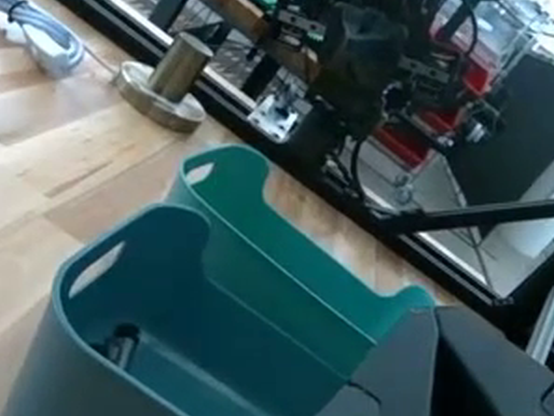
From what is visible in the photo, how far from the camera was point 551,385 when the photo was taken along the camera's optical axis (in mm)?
68

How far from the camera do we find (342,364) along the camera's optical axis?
343 millimetres

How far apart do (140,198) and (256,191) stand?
0.292 ft

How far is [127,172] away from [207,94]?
0.261 meters

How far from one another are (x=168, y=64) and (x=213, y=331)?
1.215 feet

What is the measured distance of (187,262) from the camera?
342 mm

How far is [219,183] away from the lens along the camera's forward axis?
0.456 metres

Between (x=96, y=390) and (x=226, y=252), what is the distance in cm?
13.7

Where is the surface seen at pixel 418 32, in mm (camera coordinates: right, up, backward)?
(141, 175, -593)

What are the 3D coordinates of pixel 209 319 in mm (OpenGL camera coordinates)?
(-36, -63, -349)

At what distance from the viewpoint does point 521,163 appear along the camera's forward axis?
4.409 meters

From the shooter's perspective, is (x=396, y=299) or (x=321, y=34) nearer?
(x=396, y=299)

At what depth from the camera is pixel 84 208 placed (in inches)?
17.18

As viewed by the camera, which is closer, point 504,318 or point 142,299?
point 142,299

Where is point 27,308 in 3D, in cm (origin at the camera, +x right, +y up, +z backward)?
(-12.5, -5.2, -33.1)

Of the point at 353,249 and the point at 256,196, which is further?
the point at 353,249

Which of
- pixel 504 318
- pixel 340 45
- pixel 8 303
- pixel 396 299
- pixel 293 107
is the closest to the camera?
pixel 8 303

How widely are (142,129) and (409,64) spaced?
25.9 cm

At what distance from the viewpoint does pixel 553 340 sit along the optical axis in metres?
0.718

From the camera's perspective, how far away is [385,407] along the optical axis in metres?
0.066

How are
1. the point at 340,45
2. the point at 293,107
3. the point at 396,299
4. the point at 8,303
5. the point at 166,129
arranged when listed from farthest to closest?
1. the point at 293,107
2. the point at 166,129
3. the point at 340,45
4. the point at 396,299
5. the point at 8,303

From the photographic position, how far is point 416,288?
0.472m

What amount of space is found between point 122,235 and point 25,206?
5.42 inches
